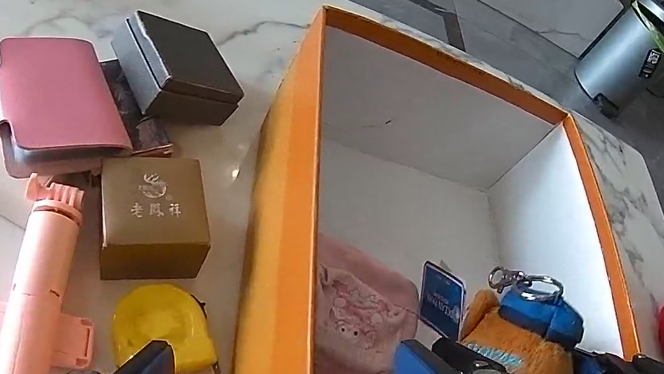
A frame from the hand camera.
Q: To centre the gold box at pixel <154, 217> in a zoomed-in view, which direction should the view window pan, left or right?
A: left
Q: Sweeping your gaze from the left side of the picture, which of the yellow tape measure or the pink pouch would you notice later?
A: the pink pouch
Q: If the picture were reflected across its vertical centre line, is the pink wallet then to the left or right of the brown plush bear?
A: right
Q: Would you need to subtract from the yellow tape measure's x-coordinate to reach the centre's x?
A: no
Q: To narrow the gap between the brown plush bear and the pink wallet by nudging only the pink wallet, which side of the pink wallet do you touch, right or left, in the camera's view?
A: left
